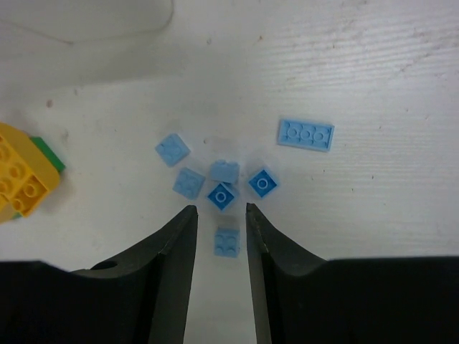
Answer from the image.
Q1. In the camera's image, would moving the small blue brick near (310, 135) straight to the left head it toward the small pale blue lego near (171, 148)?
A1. yes

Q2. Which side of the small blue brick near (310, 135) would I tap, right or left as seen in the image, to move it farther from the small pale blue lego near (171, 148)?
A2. left

